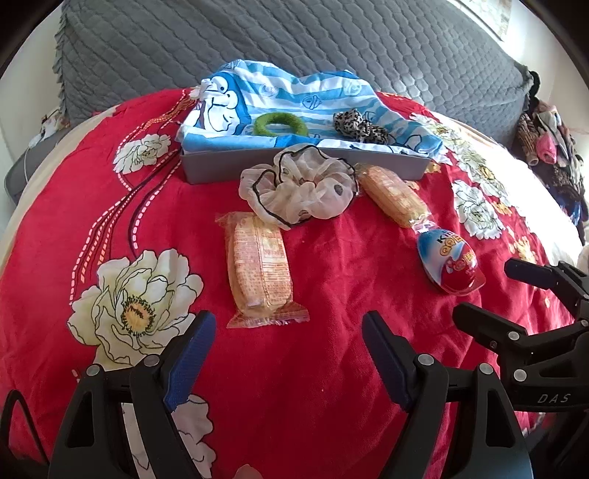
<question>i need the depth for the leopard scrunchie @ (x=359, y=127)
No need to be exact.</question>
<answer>Approximately 25 centimeters</answer>
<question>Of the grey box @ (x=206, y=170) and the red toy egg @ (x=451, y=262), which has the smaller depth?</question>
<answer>The red toy egg</answer>
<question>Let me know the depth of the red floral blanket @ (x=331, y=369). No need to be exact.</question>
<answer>Approximately 13 centimeters</answer>
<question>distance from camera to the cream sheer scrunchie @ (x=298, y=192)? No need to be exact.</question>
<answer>Approximately 16 centimeters</answer>
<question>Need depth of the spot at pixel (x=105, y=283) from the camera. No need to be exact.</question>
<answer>Approximately 14 centimeters</answer>
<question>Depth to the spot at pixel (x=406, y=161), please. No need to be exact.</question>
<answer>Approximately 24 centimeters</answer>
